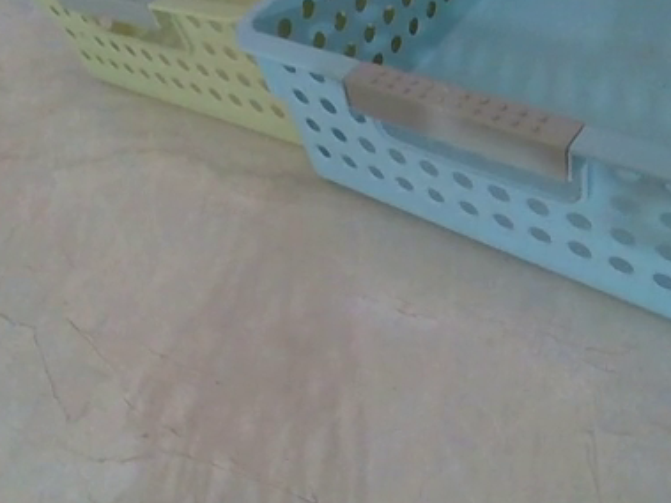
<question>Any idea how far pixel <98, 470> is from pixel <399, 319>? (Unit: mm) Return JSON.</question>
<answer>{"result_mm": 127}</answer>
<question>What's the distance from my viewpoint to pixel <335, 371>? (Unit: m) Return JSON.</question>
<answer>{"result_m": 0.259}</answer>
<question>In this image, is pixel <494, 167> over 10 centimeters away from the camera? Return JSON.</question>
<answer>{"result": true}</answer>
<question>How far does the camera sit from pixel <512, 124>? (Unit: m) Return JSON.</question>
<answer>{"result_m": 0.196}</answer>
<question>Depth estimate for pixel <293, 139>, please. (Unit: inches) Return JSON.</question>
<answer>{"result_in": 13.6}</answer>
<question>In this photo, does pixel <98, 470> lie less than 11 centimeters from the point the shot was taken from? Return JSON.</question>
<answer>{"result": false}</answer>
